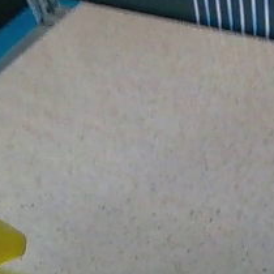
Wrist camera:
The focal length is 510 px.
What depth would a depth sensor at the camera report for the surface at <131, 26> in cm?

Depth: 78.5 centimetres.

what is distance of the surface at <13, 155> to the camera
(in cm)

That's 64.4 centimetres.

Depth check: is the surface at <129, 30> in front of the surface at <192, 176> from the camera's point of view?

no

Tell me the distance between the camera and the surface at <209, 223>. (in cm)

That's 50.1 centimetres.

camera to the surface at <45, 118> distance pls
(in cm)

68.2 centimetres.

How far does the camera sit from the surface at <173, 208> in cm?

I'd estimate 52.6 centimetres.

